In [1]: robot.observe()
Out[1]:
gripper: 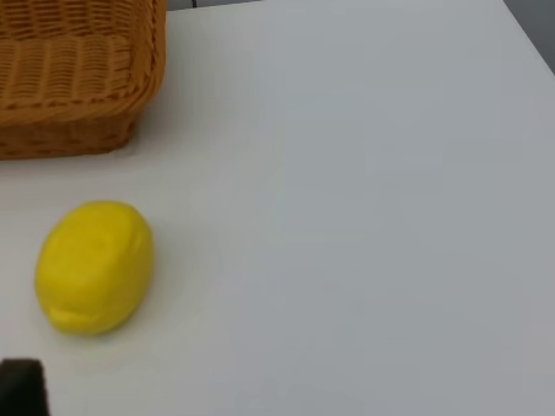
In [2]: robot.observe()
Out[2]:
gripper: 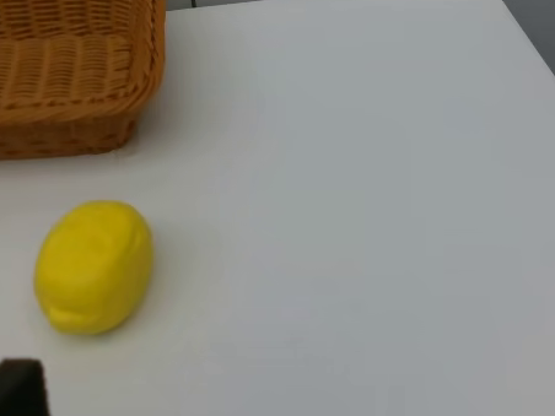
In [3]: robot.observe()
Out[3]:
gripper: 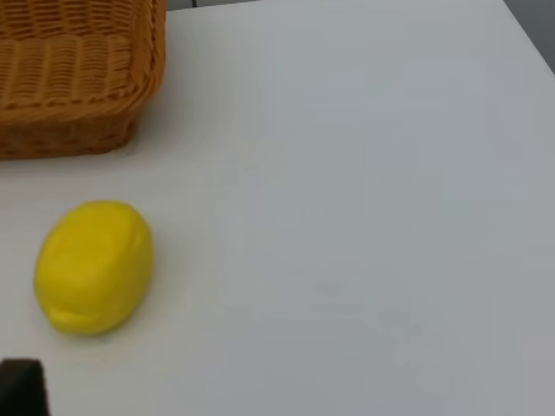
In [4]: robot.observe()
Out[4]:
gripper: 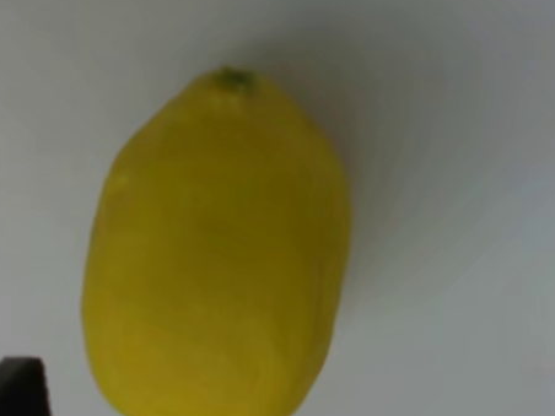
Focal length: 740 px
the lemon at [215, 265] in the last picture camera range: 0.15 meters.
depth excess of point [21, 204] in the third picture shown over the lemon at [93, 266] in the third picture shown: 0.11 meters.
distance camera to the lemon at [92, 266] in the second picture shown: 0.40 meters.
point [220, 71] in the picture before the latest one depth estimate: 0.61 meters.
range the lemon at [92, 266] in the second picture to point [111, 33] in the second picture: 0.31 meters.
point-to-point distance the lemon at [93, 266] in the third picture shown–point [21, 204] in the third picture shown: 0.13 meters.
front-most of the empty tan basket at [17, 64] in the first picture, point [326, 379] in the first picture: Point [326, 379] in the first picture.
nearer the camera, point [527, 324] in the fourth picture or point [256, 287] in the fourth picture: Point [256, 287] in the fourth picture.
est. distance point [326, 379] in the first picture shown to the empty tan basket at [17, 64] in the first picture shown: 0.38 meters.
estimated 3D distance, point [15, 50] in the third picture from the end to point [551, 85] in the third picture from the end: 0.44 meters.
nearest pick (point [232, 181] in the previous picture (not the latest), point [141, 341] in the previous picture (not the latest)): Point [141, 341] in the previous picture (not the latest).
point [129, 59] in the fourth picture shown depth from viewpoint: 0.20 meters.
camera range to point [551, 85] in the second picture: 0.59 meters.
